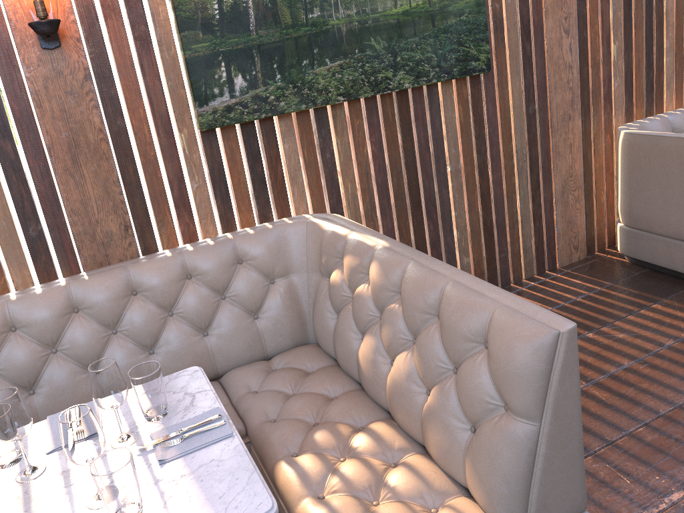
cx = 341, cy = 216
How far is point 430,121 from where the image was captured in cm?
326

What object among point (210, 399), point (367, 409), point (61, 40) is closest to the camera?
point (210, 399)

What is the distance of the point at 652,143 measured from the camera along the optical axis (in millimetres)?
3409

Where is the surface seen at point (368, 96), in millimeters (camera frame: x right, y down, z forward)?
(134, -609, 2998)

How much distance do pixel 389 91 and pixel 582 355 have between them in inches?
64.0

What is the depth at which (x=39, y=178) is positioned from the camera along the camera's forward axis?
2497 millimetres

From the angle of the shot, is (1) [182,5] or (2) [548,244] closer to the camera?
(1) [182,5]

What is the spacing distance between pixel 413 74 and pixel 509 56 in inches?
27.7

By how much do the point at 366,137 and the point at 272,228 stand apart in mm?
751

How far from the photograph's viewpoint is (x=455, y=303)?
1809 millimetres

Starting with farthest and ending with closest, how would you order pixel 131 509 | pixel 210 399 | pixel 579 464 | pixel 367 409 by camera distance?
pixel 367 409 > pixel 210 399 > pixel 579 464 > pixel 131 509

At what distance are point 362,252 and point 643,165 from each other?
2.09m

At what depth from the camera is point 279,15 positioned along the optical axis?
272 centimetres

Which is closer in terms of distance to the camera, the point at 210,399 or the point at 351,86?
the point at 210,399

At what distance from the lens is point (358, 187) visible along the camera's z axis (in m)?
3.18

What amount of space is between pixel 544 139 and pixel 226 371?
2.33 m

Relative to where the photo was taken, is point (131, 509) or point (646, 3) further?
point (646, 3)

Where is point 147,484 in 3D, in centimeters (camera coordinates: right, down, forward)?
(-48, 66, 147)

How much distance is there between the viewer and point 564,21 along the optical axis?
351cm

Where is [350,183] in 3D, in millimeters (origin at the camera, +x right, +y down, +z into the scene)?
(44, -176, 3126)

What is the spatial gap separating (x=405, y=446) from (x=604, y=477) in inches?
29.7

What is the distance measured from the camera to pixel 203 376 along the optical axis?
6.33 ft

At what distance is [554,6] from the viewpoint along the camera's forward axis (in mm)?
3457
